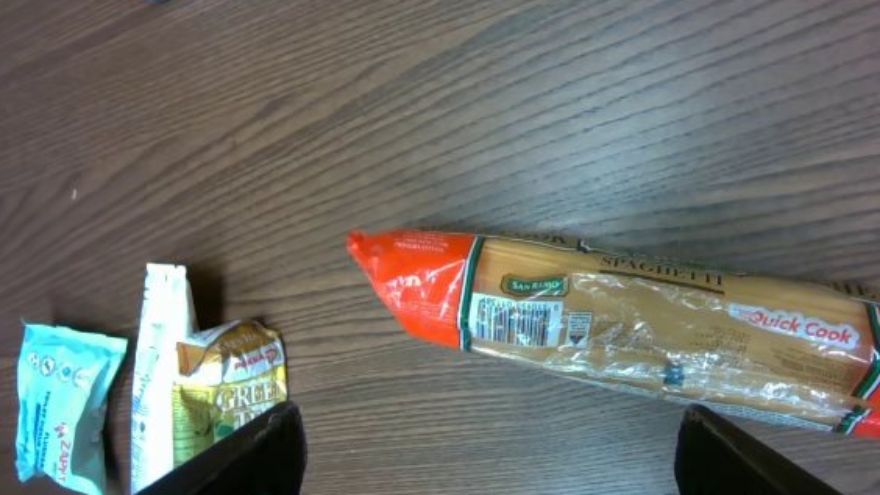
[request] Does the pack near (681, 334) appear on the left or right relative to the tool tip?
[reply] Right
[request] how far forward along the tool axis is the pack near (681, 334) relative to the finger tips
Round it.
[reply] Around 0.12 m
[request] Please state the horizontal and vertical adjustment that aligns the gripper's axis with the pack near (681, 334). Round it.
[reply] 0.09 m right, 0.06 m down
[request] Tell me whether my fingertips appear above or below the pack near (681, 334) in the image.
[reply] Below
